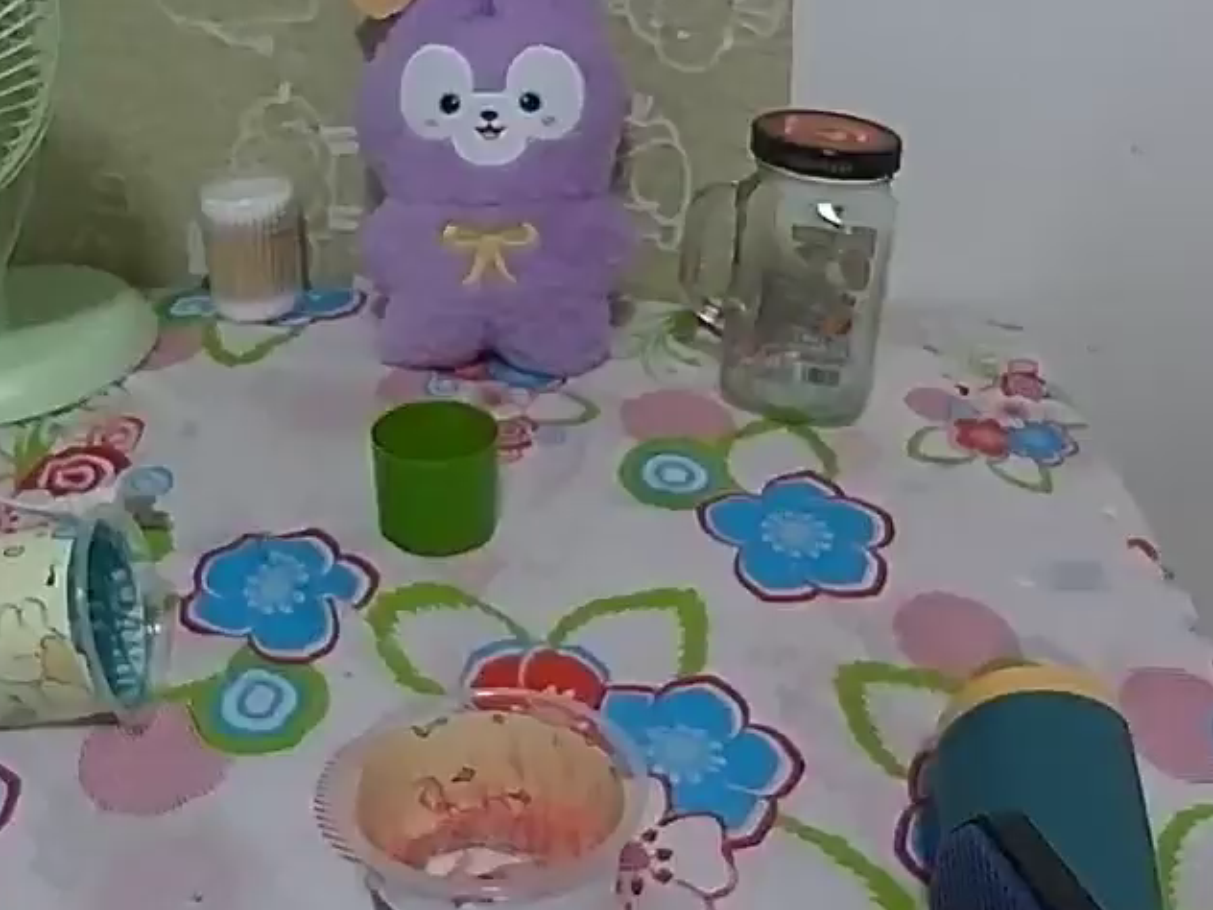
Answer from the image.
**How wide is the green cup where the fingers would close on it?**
About 0.048 meters

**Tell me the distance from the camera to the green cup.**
About 0.494 meters

